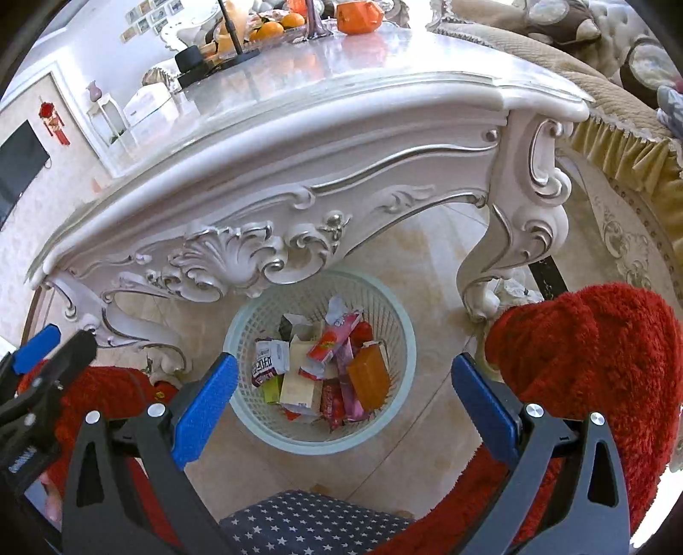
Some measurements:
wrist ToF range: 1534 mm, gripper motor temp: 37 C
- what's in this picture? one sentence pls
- A wrist or gripper camera view of an ornate white table with a basket of wrappers and small boxes on the floor beneath it, and someone in red fuzzy sleeves at the sides.
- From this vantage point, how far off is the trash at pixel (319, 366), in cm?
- 31.1 cm
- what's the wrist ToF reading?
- The wrist ToF reads 1534 mm.
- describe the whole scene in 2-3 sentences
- It's an indoor room with a carved white table, a tiled floor and a tufted sofa with a ruffled cover on the right. A pale basket holding wrappers and small boxes sits on the floor under the table, and oranges are among the things on top. Dark gripper parts with blue pads show on both sides, along with red fuzzy sleeves and some star-patterned fabric at the bottom.
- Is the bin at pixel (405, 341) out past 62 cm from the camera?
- No
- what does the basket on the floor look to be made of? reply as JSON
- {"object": "basket", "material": "plastic"}
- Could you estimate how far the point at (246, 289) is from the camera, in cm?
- 29.4 cm
